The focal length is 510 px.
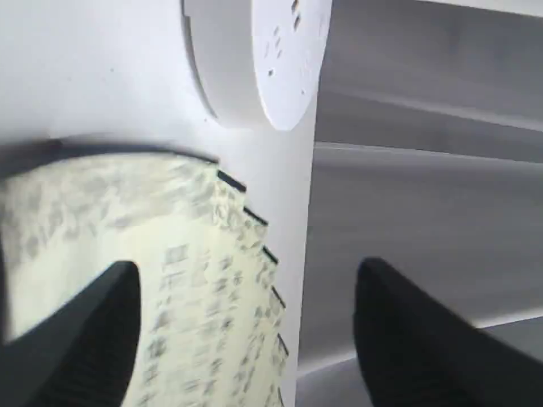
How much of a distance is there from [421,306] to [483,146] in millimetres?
1111

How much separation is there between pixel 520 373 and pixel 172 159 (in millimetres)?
169

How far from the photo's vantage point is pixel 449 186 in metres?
1.168

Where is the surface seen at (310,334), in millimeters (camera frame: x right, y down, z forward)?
(100, 337, 1343)

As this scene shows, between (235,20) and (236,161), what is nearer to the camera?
(235,20)

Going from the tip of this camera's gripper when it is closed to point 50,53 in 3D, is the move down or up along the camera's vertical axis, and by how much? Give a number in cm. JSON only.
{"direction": "up", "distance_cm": 6.6}

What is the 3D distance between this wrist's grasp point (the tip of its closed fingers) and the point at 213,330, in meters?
0.172

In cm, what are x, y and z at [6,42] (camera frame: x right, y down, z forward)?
(-6.9, -4.2, 12.7)

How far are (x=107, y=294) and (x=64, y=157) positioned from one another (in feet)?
0.248

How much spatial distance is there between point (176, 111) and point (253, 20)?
0.051m

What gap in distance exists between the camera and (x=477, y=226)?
3.881ft

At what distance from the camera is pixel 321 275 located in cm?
128.7

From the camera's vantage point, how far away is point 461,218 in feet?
3.888

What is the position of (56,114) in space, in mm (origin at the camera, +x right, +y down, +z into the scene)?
(-65, -27, 149)

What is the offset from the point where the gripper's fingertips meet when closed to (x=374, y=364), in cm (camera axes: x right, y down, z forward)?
(2.6, 1.1, -1.3)

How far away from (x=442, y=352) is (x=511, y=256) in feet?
4.019

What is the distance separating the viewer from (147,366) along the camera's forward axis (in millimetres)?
226

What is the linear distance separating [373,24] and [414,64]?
123 mm

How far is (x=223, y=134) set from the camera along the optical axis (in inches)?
10.74

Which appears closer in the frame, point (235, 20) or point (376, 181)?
point (235, 20)

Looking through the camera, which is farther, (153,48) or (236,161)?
(236,161)

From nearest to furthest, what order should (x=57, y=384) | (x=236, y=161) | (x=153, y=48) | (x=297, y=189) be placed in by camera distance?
1. (x=57, y=384)
2. (x=153, y=48)
3. (x=236, y=161)
4. (x=297, y=189)

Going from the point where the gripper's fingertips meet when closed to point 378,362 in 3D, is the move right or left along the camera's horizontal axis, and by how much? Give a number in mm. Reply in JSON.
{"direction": "right", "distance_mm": 26}

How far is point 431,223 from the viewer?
1.200 metres

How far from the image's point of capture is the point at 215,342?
291mm

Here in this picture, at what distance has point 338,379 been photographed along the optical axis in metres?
1.381

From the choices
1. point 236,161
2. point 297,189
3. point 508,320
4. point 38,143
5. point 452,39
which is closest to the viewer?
point 38,143
